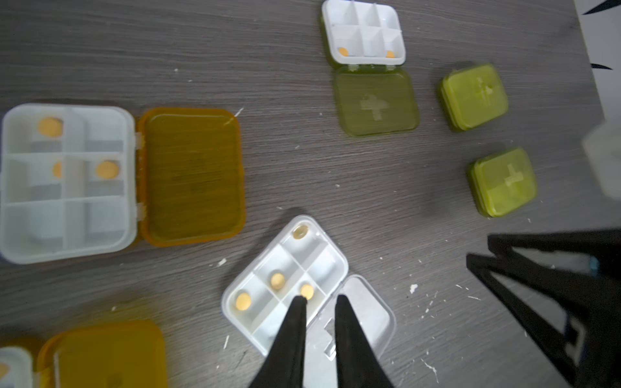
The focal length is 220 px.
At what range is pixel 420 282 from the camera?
0.235 metres

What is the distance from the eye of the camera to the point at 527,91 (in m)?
0.349

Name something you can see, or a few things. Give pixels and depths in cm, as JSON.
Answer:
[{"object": "amber pillbox", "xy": [67, 181], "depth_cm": 13.8}]

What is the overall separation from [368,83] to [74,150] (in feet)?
0.827

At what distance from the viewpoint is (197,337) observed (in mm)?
162

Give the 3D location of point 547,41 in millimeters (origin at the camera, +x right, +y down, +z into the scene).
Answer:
(423, -249, 393)

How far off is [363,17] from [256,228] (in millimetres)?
239

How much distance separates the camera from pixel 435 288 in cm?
24.0

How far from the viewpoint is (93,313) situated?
14.5cm

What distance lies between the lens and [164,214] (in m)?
0.164

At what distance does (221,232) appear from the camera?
176 millimetres

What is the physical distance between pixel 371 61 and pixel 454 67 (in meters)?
0.148

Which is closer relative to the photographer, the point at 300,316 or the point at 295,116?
the point at 300,316

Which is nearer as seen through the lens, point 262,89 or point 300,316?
point 300,316

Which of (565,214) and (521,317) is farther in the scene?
(565,214)

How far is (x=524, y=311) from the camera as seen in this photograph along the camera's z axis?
0.139m

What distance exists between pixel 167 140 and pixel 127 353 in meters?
0.139

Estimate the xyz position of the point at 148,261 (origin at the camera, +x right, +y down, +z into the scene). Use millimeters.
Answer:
(-122, 51, 159)
